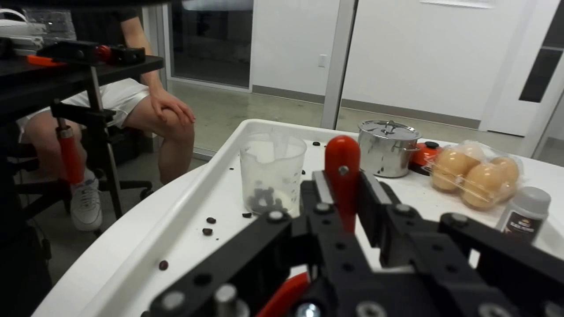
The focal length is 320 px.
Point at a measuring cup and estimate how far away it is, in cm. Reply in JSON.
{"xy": [273, 151], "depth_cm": 42.3}
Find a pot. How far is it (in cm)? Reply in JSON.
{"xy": [388, 139], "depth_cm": 47.7}
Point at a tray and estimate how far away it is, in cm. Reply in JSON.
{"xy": [175, 243], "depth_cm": 33.3}
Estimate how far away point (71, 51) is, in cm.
38.7
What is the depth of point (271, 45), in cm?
297.3
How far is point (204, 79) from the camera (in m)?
3.337
